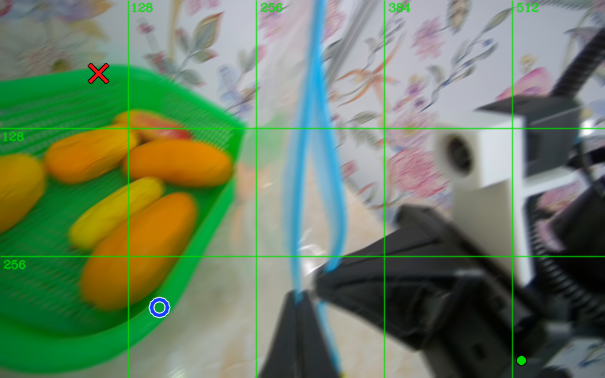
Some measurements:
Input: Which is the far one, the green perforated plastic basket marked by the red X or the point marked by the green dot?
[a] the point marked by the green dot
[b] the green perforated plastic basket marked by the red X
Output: [b]
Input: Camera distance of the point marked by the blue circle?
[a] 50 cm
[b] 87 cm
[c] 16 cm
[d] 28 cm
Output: [c]
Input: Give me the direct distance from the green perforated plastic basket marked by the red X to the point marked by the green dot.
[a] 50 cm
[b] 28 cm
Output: [a]
